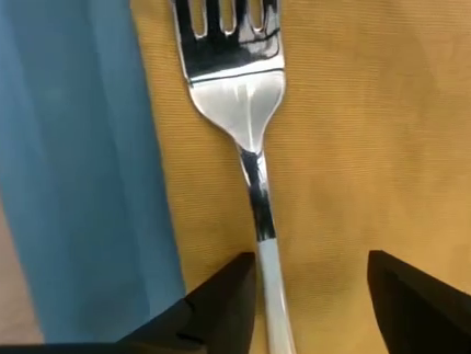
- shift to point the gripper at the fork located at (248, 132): 2 centimeters left / 4 centimeters up.
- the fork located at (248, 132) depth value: 10 centimeters.
